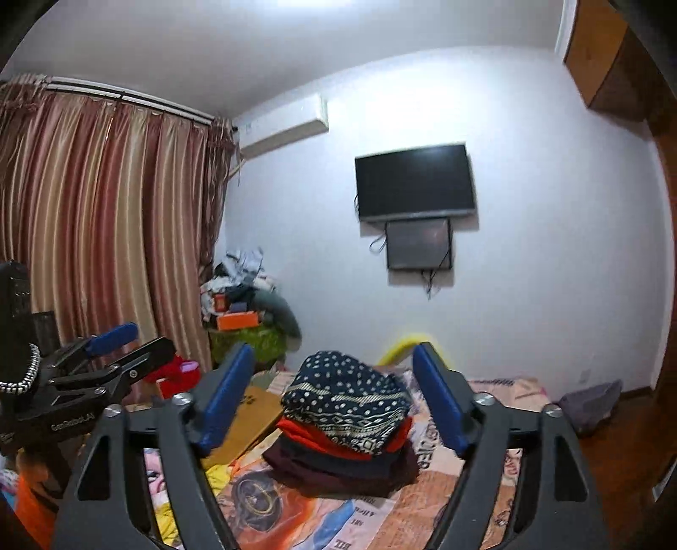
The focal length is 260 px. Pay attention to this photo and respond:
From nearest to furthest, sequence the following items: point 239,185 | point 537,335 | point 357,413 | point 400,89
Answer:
1. point 357,413
2. point 537,335
3. point 400,89
4. point 239,185

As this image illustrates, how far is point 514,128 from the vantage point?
3.481 ft

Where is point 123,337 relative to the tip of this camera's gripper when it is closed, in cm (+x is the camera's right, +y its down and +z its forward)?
(-19.7, 1.6, 5.8)

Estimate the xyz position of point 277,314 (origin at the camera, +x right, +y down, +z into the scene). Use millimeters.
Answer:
(-356, 221, 1756)

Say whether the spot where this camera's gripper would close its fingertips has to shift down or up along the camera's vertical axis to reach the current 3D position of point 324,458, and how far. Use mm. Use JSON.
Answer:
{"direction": "down", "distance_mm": 289}

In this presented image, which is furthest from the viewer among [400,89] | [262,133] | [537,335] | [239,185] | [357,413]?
[239,185]

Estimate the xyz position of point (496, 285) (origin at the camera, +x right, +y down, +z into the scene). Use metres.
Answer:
(0.934, 0.017, 1.249)

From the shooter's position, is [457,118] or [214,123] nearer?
[457,118]

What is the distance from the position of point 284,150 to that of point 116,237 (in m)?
1.387

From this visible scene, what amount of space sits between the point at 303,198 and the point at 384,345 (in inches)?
45.57

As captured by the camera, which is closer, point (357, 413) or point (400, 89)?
point (357, 413)

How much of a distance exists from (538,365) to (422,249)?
1.034 metres

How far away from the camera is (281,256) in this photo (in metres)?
1.931

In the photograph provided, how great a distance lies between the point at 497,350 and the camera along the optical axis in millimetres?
1261

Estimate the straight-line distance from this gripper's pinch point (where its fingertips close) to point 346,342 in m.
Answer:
1.642

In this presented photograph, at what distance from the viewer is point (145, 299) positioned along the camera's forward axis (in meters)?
1.381

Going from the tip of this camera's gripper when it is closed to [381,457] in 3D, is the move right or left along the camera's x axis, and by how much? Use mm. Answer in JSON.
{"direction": "right", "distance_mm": 91}

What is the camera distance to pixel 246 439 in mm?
697

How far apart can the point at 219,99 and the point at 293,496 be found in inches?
97.09

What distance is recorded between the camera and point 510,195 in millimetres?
1154

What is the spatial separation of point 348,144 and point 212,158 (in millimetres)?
1175

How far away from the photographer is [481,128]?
45.95 inches

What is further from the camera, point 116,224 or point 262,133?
point 262,133

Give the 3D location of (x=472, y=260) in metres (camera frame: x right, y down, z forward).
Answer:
(0.798, -0.125, 1.308)

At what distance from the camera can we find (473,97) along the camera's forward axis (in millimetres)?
1144

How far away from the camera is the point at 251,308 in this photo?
5.379ft

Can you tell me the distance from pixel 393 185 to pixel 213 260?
1.558m
